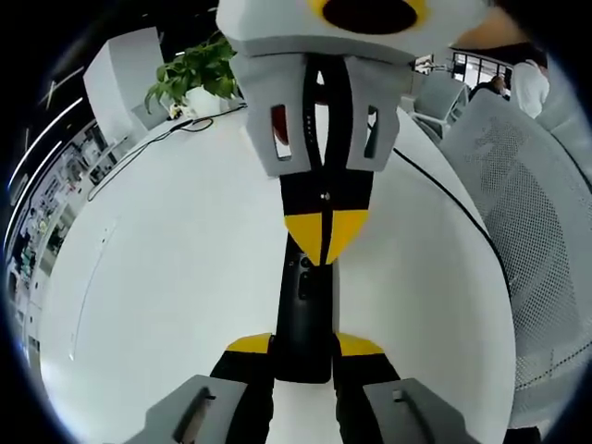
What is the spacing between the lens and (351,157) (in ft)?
0.34

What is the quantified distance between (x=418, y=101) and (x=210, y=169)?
164.1 cm

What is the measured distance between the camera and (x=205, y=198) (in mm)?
236

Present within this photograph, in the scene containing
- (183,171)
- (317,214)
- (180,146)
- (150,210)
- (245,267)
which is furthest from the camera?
(180,146)

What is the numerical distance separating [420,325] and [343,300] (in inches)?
2.55

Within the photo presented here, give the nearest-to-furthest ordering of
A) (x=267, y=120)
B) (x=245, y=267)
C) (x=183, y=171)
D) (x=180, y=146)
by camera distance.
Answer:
(x=267, y=120) → (x=245, y=267) → (x=183, y=171) → (x=180, y=146)

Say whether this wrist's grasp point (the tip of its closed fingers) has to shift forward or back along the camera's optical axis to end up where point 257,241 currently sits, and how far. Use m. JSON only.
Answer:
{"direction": "forward", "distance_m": 0.059}

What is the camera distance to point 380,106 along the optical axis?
77 millimetres

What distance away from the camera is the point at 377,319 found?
5.02 inches

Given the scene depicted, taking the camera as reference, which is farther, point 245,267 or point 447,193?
point 447,193

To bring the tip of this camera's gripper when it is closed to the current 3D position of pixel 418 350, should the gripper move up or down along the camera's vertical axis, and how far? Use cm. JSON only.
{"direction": "down", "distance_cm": 3.2}

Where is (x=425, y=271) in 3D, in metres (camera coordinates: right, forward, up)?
(0.101, 0.144, -0.030)

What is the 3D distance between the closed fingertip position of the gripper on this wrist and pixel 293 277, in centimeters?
3.0

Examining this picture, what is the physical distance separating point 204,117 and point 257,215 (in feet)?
1.91

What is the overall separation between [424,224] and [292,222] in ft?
0.44

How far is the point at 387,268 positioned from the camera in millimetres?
151

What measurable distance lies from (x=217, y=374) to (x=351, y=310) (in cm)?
10.2

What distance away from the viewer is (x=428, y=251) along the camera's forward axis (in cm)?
15.5

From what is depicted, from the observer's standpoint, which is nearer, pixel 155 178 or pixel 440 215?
pixel 440 215

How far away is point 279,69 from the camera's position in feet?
0.22

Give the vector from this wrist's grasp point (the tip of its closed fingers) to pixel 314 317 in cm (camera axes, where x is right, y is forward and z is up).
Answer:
(0.8, 0.4, -0.6)

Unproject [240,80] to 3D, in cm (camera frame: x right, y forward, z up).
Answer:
(-3.4, 7.1, 7.9)

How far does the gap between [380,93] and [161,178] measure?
0.41 m

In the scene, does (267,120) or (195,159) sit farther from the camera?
(195,159)

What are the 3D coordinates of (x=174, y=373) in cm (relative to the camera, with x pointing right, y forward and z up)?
(-11.4, 10.8, -11.8)

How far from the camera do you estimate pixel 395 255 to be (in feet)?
0.51

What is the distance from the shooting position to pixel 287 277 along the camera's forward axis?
149 millimetres
